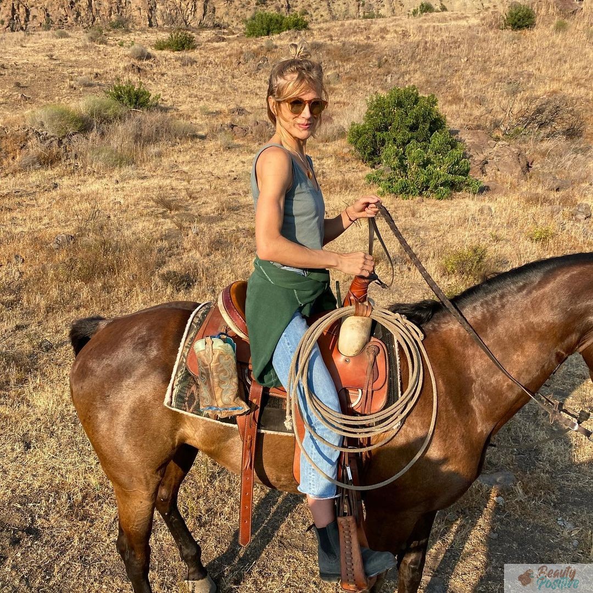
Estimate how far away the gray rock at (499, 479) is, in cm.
385.0
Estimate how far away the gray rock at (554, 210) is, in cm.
905.5
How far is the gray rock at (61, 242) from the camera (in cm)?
771.5
